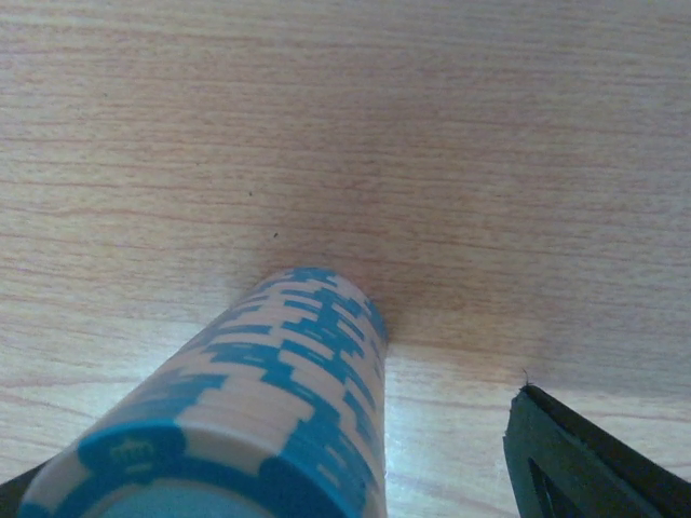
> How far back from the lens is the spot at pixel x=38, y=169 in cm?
10.8cm.
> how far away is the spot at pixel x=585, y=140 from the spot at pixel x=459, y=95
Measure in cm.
2.9cm.
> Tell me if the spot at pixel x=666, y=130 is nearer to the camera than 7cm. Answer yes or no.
No.
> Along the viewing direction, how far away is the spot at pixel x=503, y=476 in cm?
11.1cm.
